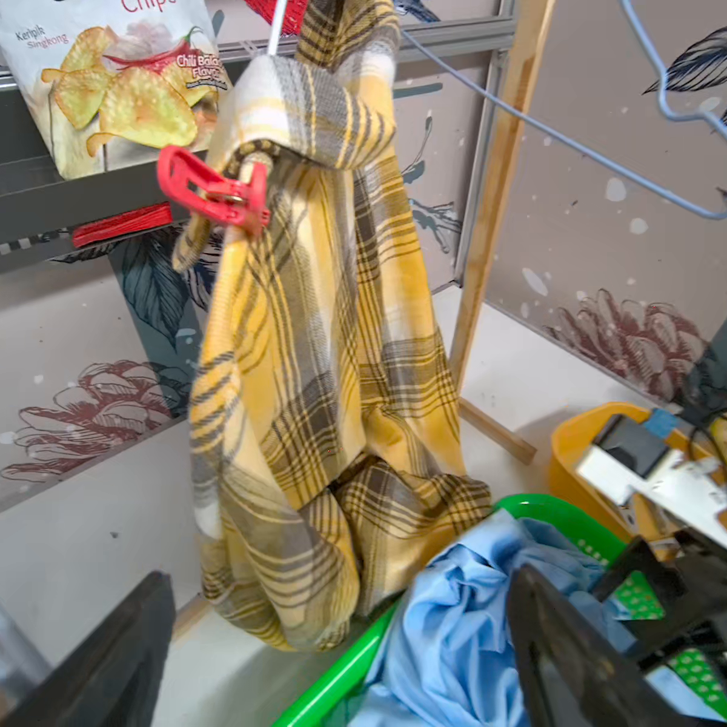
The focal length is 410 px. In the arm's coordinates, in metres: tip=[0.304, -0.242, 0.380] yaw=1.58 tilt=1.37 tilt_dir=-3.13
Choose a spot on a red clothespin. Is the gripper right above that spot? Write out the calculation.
Red clothespin: at (216, 191)
Going straight down, the gripper lands: below the picture
Gap right in the picture ≈ -0.034 m
Gap up in the picture ≈ 0.084 m
Picture right, in the arm's axes = (cos(yaw), sin(yaw)) = (cos(1.58), sin(1.58)) = (-0.009, 1.000)
Picture up, in the arm's axes = (-sin(yaw), cos(yaw)) = (-1.000, -0.009)
Move = gap right × picture right + gap up × picture up = -0.034 × (-0.009, 1.000) + 0.084 × (-1.000, -0.009) = (-0.084, -0.035) m
New position = tip + move = (0.304, -0.242) + (-0.084, -0.035) = (0.220, -0.277) m
Distance to move = √((-0.084)² + (-0.035)²) = 0.091 m
Lined up (within 0.02 m)? 0.091 ≥ 0.02, so no
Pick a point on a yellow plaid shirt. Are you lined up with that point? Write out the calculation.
Yellow plaid shirt: at (320, 378)
Going straight down, the gripper lands: below the picture
Gap right in the picture ≈ -0.010 m
Gap up in the picture ≈ 0.164 m
Picture right, in the arm's axes = (cos(yaw), sin(yaw)) = (cos(1.58), sin(1.58)) = (-0.009, 1.000)
Picture up, in the arm's axes = (-sin(yaw), cos(yaw)) = (-1.000, -0.009)
Move = gap right × picture right + gap up × picture up = -0.010 × (-0.009, 1.000) + 0.164 × (-1.000, -0.009) = (-0.164, -0.011) m
New position = tip + move = (0.304, -0.242) + (-0.164, -0.011) = (0.140, -0.253) m
Distance to move = √((-0.164)² + (-0.011)²) = 0.164 m
Lined up (within 0.02 m)? 0.164 ≥ 0.02, so no
